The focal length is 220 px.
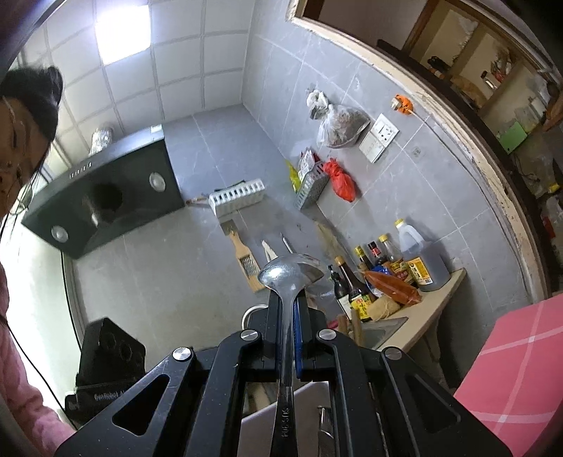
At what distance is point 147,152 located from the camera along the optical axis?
1.919 feet

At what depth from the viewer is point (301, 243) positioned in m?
1.009

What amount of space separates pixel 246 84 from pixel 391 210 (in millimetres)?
1271

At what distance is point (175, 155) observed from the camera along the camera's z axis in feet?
3.511

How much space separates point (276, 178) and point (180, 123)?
2.570 feet

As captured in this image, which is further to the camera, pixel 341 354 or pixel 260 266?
pixel 260 266

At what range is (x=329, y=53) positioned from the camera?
0.586 m

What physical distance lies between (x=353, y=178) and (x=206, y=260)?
70.3 cm

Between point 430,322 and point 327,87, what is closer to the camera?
point 430,322

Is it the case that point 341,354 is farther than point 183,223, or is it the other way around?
point 183,223

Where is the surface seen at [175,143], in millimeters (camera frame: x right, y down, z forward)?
(-647, -566, 1108)

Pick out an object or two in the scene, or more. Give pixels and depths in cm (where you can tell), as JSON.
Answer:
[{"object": "steel spoon", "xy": [286, 276], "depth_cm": 10.9}, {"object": "person", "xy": [24, 116]}]

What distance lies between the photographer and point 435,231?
55.8 centimetres

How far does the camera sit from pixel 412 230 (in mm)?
571

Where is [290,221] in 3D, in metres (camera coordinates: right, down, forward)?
(0.037, -0.074, 1.045)

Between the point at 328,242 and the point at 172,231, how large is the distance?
736 mm

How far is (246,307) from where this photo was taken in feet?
2.758

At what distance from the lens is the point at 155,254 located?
849 mm
